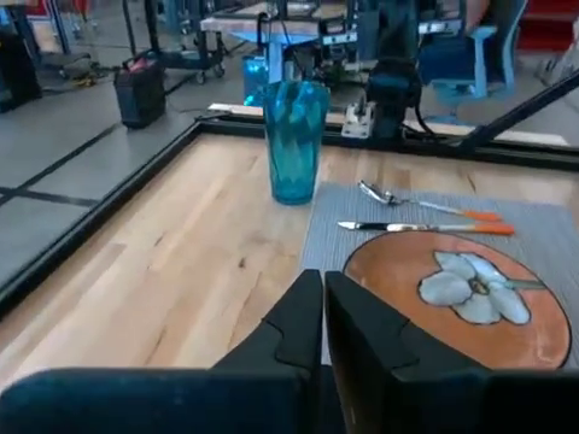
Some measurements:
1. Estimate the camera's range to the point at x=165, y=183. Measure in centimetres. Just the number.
60.6
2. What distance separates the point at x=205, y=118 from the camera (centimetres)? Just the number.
80.2
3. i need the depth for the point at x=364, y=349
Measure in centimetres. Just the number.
6.7
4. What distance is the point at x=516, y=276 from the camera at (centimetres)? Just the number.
41.8
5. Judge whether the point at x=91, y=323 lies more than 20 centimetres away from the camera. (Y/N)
Y
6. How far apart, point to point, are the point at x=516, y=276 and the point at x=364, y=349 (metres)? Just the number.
0.422
